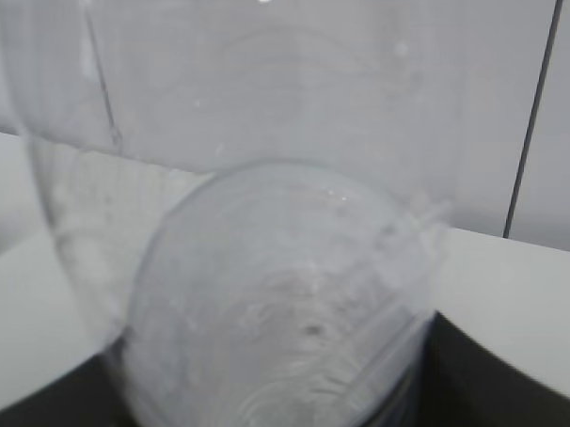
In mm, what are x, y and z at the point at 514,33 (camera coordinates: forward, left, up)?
(301, -151, 119)

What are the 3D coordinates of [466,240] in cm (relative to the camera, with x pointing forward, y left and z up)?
(35.9, -14.1, -2.1)

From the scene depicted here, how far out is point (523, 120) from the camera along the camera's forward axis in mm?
322

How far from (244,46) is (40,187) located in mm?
262

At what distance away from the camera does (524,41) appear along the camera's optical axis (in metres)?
0.30

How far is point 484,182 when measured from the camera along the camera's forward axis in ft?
1.17

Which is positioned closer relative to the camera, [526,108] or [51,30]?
[526,108]

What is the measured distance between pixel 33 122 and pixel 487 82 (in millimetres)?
513

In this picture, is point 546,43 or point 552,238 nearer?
point 546,43

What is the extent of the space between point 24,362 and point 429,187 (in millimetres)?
311

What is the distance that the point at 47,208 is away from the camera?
0.44m

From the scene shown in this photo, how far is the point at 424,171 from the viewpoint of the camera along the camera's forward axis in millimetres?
376

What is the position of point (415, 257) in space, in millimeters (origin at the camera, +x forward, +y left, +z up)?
(337, -95, -32)

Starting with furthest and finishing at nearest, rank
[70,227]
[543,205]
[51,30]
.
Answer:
[51,30] → [70,227] → [543,205]

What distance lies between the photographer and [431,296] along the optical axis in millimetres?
307

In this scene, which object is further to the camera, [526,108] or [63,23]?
[63,23]

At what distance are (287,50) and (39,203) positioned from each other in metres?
0.28

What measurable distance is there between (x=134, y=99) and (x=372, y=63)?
0.25m

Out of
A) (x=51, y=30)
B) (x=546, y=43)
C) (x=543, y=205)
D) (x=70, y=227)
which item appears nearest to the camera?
(x=546, y=43)

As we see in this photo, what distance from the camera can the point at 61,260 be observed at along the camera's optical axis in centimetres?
36.8

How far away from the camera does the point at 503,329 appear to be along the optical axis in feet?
0.92

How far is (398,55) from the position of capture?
0.34m

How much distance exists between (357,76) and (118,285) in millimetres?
241
